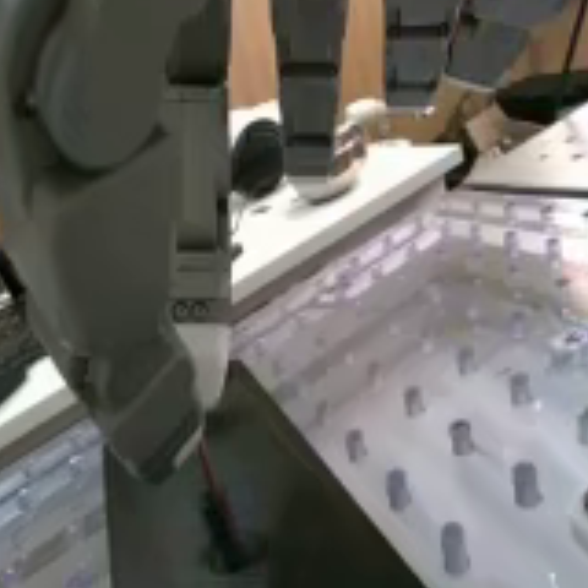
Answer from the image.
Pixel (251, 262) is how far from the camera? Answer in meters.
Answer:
roughly 0.632m
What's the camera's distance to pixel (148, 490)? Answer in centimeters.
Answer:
roughly 18.2cm
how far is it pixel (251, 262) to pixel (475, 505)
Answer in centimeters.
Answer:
roughly 51.0cm
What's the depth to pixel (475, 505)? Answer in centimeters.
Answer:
roughly 13.8cm
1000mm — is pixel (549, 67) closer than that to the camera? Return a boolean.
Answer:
false
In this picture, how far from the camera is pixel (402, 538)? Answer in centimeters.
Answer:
roughly 13.8cm
